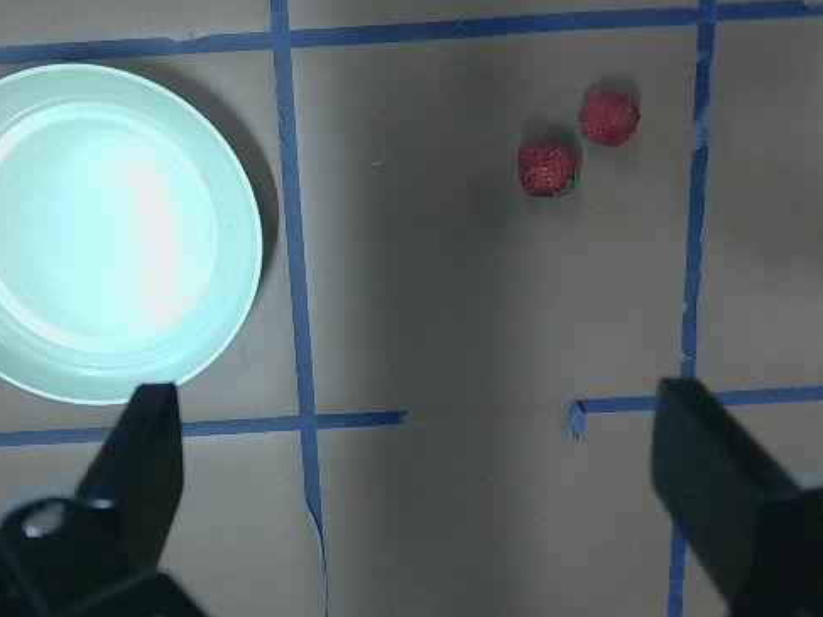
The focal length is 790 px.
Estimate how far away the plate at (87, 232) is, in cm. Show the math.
Real size ≈ 20.0 cm
Edges: (86, 65), (86, 403)
Apparent size = 403 - 65 = 338 px
Depth = focal length * real size / apparent size = 790 * 20.0 / 338 = 46.7 cm
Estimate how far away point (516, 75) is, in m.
0.45
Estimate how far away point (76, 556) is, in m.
0.09
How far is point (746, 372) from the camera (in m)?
0.50
